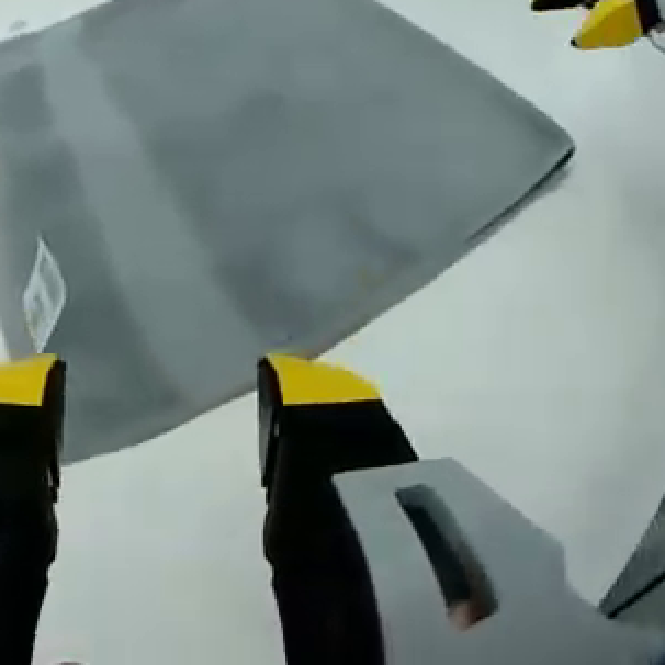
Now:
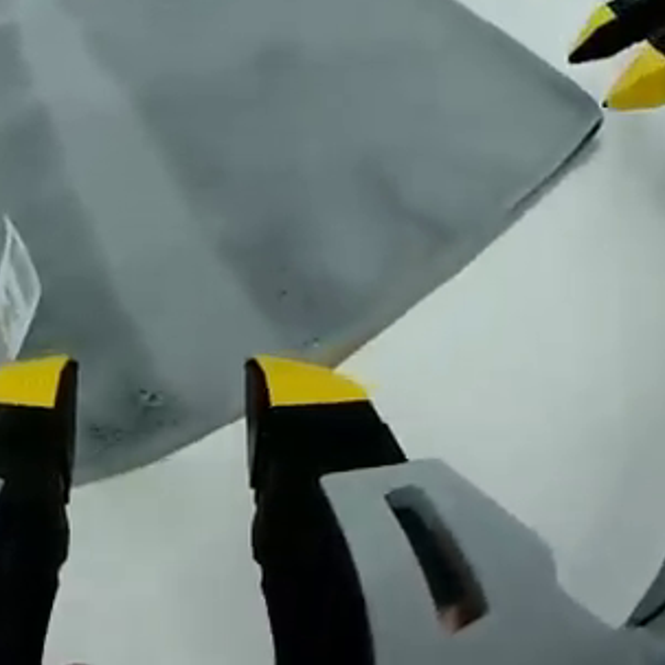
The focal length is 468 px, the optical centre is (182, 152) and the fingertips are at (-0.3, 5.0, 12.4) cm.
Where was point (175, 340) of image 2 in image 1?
[175, 342]
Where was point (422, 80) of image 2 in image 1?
[407, 119]
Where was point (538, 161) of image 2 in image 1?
[508, 190]
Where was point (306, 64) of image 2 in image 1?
[300, 105]
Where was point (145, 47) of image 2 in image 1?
[158, 90]
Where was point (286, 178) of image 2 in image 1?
[276, 209]
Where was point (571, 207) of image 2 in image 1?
[536, 230]
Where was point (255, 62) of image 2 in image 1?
[255, 104]
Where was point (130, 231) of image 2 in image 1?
[140, 253]
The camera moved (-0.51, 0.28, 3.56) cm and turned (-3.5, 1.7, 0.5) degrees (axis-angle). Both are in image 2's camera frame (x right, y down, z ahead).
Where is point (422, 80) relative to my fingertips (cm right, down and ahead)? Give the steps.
Same point in image 1: (407, 119)
Lens distortion: too large to triangulate
Depth by eye ≈ 25.6 cm
Right of the camera ≈ 14.6 cm
Down from the camera ≈ -4.4 cm
From the fingertips = (right, down, depth) − fingertips = (14.6, -4.4, 25.6) − (-0.3, 5.0, 12.4) = (14.9, -9.4, 13.2) cm
If I closed now, would that point be between the fingertips? no
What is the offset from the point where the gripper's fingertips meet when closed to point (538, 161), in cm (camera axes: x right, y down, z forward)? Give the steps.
Same point in image 1: (508, 190)
Lens distortion: too large to triangulate
Depth by eye ≈ 20.6 cm
Right of the camera ≈ 20.0 cm
Down from the camera ≈ 0.5 cm
From the fingertips = (right, down, depth) − fingertips = (20.0, 0.5, 20.6) − (-0.3, 5.0, 12.4) = (20.3, -4.5, 8.2) cm
If I closed now, would that point be between the fingertips? no
